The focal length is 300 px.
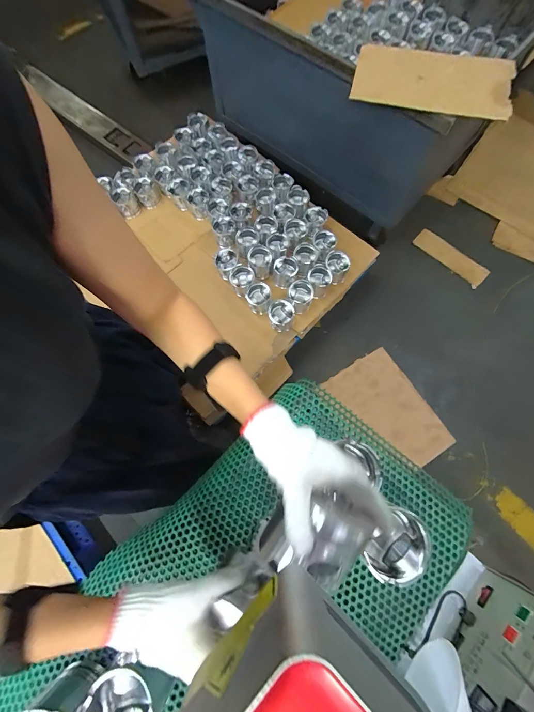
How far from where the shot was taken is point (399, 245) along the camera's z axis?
1.56 metres

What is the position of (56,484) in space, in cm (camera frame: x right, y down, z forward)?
(-27.7, 16.9, 39.8)

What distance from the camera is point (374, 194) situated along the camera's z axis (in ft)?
4.35

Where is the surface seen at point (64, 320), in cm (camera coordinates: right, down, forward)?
(-14.6, -2.6, 21.8)

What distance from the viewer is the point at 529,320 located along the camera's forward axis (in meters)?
1.80

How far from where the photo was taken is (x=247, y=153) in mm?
1304

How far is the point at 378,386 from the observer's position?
1357 mm

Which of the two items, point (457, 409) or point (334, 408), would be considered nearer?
point (334, 408)

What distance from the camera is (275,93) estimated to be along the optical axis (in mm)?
1242

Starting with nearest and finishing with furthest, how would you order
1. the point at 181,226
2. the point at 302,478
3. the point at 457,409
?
the point at 302,478, the point at 181,226, the point at 457,409

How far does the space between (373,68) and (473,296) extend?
107.4 cm

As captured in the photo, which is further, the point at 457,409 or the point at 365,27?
the point at 457,409

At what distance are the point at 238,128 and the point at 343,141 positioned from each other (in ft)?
1.84

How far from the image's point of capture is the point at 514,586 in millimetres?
427

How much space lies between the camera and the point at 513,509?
1202 millimetres

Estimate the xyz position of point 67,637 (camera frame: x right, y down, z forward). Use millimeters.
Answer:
(-193, 273, 293)

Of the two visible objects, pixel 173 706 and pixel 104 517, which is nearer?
pixel 173 706

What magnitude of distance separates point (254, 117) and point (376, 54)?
1.864 feet

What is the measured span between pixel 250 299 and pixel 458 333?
114.4cm

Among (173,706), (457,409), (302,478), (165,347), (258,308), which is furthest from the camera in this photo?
(457,409)

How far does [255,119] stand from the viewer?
4.502 feet

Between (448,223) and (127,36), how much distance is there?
1.85 metres

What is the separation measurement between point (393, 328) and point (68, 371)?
66.18 inches
